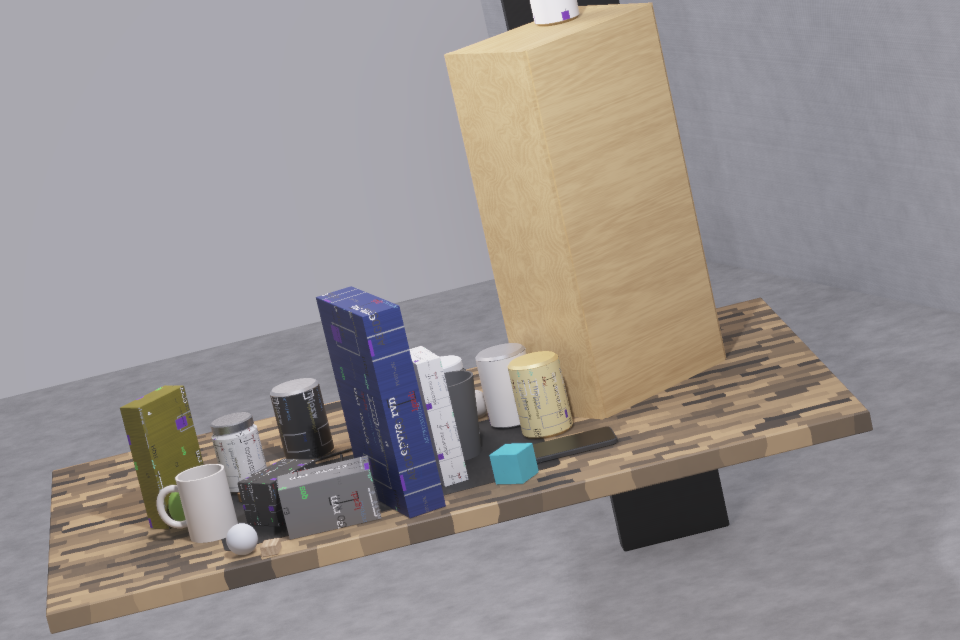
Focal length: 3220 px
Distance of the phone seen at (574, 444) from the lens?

about 14.7 ft

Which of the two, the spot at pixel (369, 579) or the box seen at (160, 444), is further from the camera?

the spot at pixel (369, 579)

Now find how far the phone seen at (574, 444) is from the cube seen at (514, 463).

about 0.4 ft

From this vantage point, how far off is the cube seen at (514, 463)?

about 14.4 ft

